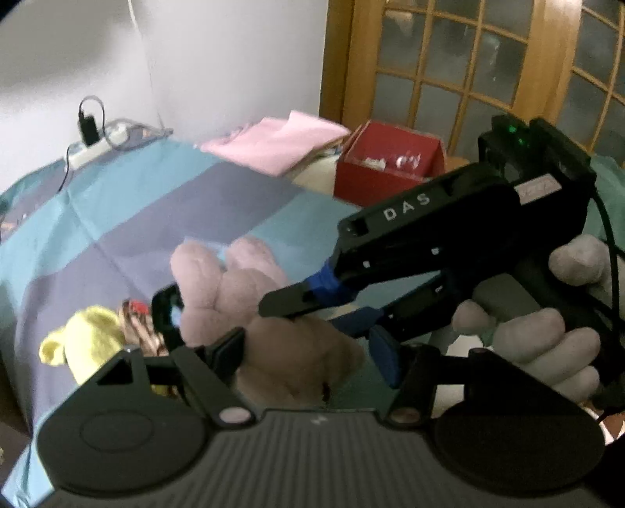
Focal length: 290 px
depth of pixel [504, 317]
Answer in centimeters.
11.9 centimeters
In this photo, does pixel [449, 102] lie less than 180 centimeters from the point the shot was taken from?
Yep
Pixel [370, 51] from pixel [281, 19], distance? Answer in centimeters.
46.1 centimeters
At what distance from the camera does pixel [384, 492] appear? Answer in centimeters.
3.6 centimeters
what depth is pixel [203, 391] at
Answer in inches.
2.7 inches
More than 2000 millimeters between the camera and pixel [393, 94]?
Nope
